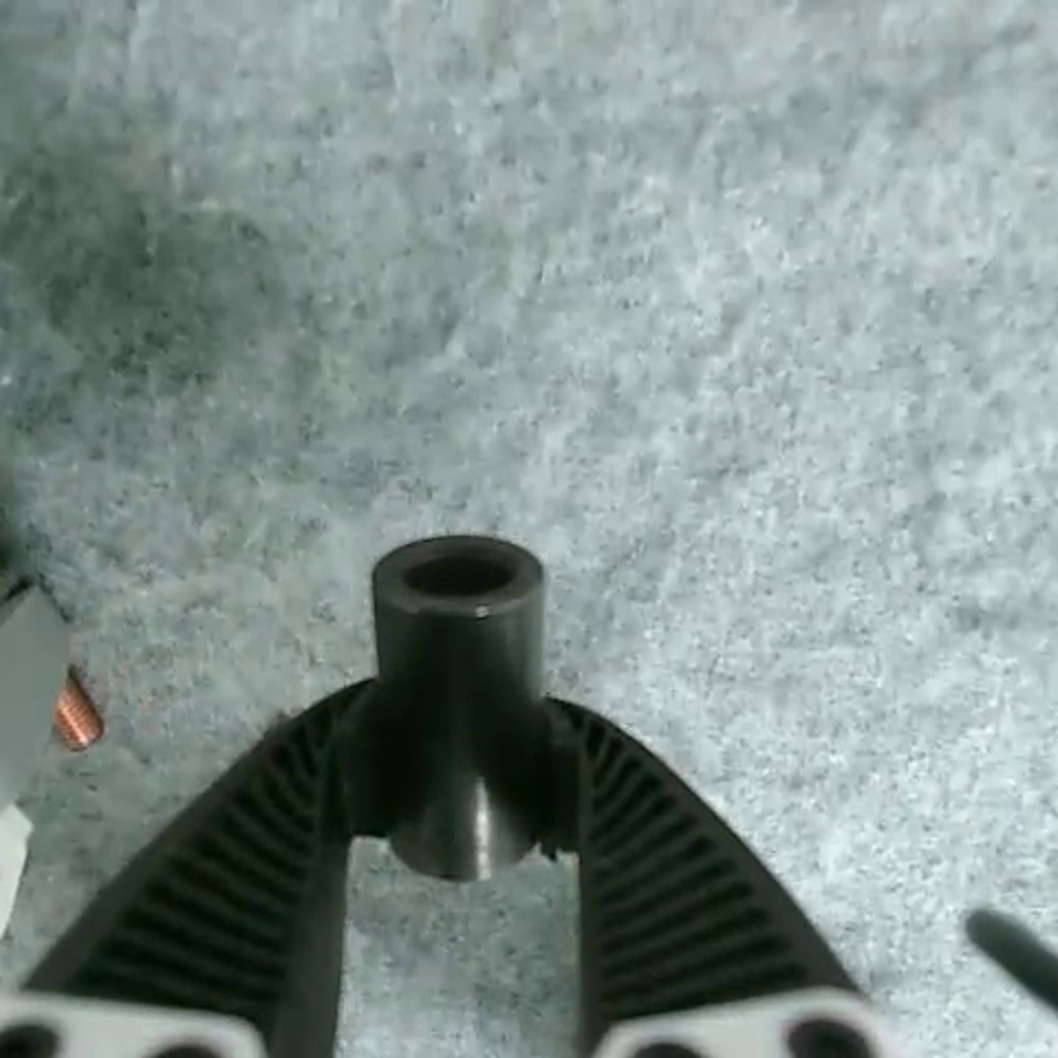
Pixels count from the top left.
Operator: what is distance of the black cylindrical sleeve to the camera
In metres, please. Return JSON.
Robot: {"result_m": 0.104}
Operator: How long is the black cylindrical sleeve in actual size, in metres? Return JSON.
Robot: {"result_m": 0.040}
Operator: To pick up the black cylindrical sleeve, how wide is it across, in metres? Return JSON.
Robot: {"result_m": 0.022}
